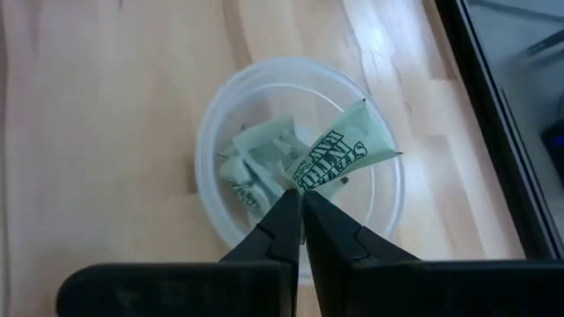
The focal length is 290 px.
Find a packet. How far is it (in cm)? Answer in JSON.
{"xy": [310, 179], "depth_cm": 11.2}
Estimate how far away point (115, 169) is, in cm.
14.5
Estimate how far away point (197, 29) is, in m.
0.185
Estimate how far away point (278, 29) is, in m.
0.212
